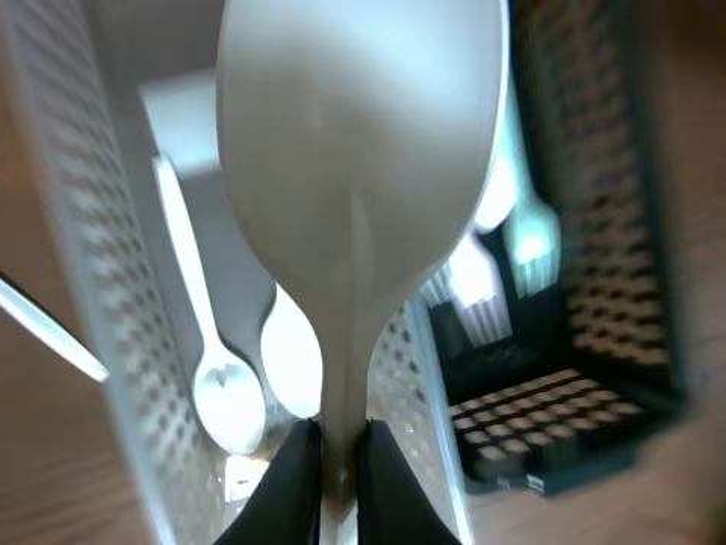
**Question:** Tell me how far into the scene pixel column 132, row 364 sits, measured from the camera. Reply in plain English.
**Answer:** About 19.5 cm.

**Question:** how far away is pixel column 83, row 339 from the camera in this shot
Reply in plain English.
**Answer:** About 25.8 cm.

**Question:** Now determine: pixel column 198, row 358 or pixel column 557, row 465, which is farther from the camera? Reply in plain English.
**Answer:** Pixel column 198, row 358.

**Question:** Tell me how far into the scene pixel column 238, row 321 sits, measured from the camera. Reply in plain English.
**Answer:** I'd say 27.2 cm.

